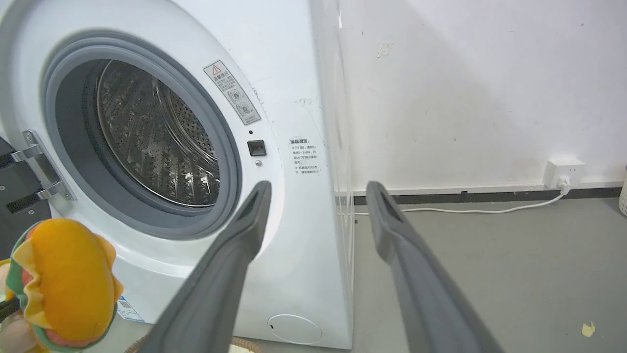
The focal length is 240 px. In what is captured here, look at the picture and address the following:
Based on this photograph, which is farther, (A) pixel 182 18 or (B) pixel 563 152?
(B) pixel 563 152

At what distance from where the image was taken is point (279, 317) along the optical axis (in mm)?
470

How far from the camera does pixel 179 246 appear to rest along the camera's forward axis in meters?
0.45

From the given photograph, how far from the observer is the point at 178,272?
18.36 inches

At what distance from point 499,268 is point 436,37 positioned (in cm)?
64.2

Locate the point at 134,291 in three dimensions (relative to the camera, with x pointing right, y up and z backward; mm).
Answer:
(-399, -266, -527)

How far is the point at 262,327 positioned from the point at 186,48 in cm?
52.5

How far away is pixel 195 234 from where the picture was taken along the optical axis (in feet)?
1.39

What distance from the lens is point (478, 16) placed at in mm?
595

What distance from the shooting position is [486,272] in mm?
615

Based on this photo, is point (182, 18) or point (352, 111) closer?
point (182, 18)

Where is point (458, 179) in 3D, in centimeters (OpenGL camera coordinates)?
(50.2, -1.8, -81.3)

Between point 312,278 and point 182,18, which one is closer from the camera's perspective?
point 182,18

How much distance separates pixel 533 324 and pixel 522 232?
30.5 centimetres

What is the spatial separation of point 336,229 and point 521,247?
25.93 inches

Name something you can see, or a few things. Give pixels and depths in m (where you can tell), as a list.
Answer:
- wall socket (566, 174): 0.726 m
- plush laundry (63, 285)
- washing machine (299, 196): 0.317 m
- white cable (480, 211)

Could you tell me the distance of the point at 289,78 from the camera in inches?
9.80

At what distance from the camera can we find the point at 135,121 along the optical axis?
1.517 ft
